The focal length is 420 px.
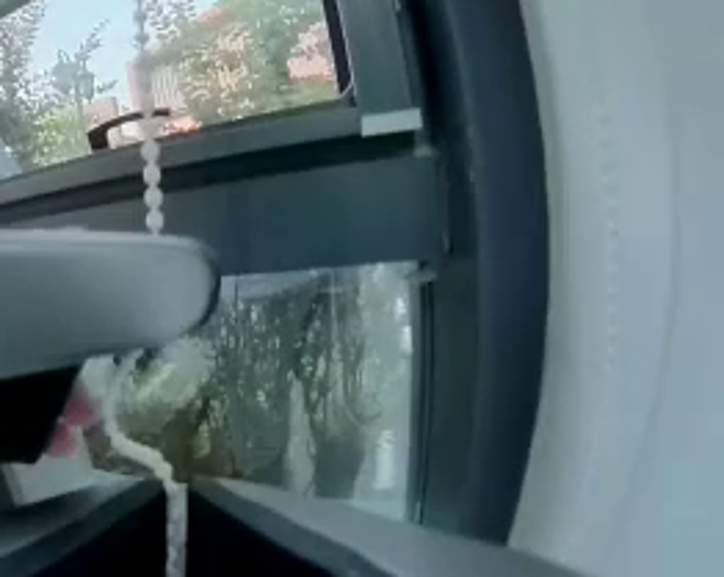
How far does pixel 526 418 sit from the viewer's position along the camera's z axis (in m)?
0.233

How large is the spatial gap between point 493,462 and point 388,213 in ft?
0.501

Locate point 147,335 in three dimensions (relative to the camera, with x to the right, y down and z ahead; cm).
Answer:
(-4.7, 1.1, 8.4)

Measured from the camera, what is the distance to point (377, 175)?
0.253m

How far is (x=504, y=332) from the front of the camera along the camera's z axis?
0.221m

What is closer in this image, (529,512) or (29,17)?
(529,512)

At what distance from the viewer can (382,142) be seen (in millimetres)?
248

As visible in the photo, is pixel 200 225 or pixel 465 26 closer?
pixel 465 26

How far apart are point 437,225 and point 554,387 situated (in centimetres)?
10.9

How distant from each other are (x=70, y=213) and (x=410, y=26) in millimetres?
256

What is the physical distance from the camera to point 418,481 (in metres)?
0.413

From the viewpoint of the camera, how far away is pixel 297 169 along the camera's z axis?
0.250 metres

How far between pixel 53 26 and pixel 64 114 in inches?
4.92

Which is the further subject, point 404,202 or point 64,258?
point 404,202

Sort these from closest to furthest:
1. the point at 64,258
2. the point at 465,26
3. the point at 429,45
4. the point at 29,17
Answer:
the point at 64,258
the point at 465,26
the point at 429,45
the point at 29,17

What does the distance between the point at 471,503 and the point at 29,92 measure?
26.50 inches

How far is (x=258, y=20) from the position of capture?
1.337ft

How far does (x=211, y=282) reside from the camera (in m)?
0.095

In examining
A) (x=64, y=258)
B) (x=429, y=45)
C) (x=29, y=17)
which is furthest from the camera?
(x=29, y=17)

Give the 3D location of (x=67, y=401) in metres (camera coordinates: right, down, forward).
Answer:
(-0.091, 0.039, 0.108)

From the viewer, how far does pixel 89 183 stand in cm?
23.3

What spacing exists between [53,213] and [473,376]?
298 mm

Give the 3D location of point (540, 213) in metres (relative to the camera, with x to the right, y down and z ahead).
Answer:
(0.084, -0.033, 0.206)
